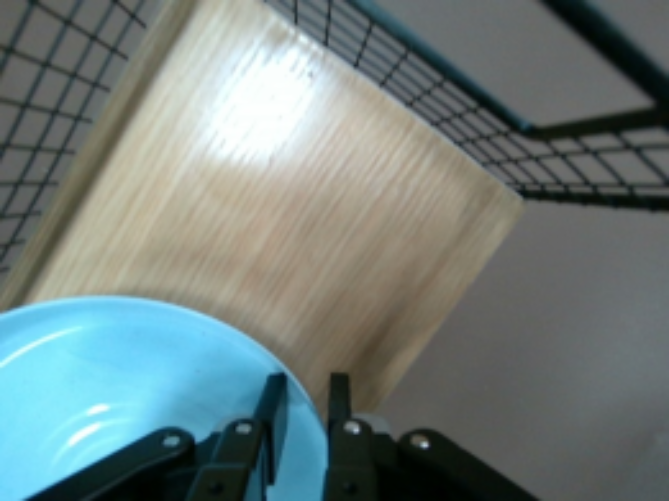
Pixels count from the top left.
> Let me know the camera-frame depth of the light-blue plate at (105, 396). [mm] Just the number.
153
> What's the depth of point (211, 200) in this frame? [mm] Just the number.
152
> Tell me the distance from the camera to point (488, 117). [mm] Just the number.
307
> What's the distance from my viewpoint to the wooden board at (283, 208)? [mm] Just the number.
155
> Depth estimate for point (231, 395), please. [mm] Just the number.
158
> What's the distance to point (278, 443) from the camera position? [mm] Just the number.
140
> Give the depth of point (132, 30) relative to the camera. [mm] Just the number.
282
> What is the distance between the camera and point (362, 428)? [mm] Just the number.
117
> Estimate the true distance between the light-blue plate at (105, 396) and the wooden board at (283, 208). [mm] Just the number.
99
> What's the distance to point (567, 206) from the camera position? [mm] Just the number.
329
